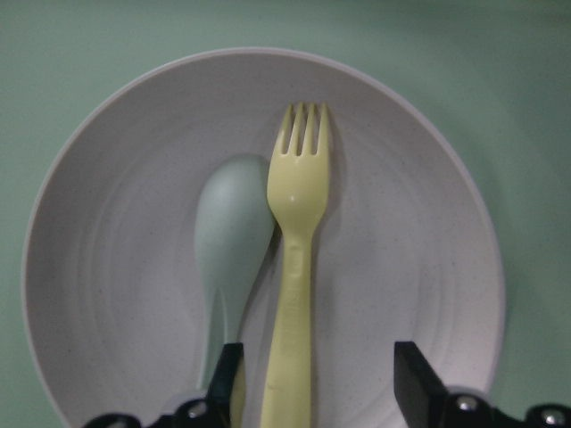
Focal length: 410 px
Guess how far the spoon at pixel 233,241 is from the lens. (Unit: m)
About 0.174 metres.
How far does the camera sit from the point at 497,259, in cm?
About 14.8 centimetres.
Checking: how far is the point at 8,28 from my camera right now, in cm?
About 20.7 centimetres.
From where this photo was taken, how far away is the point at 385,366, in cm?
About 17.7 centimetres.
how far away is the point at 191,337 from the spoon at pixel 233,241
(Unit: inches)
About 2.1 inches.
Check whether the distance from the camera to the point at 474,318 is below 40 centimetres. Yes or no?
Yes.
